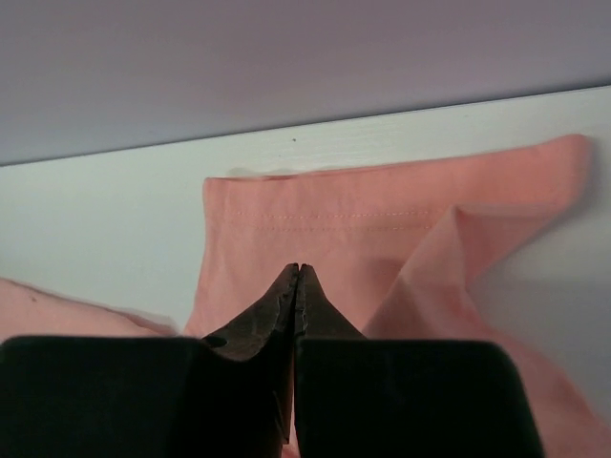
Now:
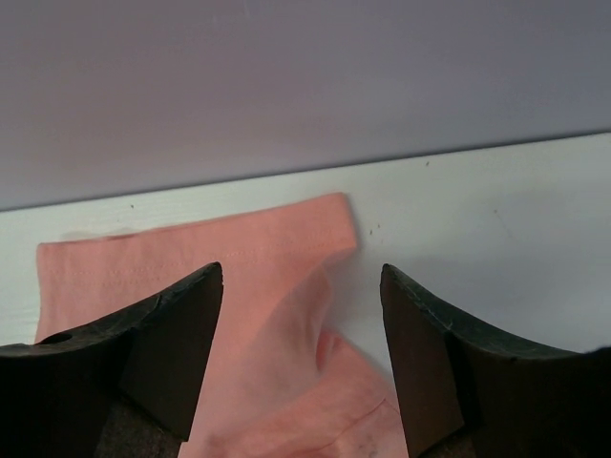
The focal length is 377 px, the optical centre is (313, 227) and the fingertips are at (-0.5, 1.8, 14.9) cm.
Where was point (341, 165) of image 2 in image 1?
[586, 87]
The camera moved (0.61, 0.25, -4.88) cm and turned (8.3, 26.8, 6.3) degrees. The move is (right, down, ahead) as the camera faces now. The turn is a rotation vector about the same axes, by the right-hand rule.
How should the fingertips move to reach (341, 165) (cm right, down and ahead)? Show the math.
Same point in image 1: (586, 87)
Lens distortion: too large to triangulate
Depth by eye ≈ 21.7 cm
Right of the camera = (x − centre x) × depth ÷ focal length = (341 − 313) × 21.7 ÷ 377 = 1.6 cm
Down from the camera = (y − centre y) × depth ÷ focal length = (165 − 227) × 21.7 ÷ 377 = -3.6 cm
Offset = (right, down, depth) − fingertips = (1.6, -3.6, 21.7) − (-0.5, 1.8, 14.9) = (2.1, -5.4, 6.8) cm
Would closing now pinch that exact spot? no
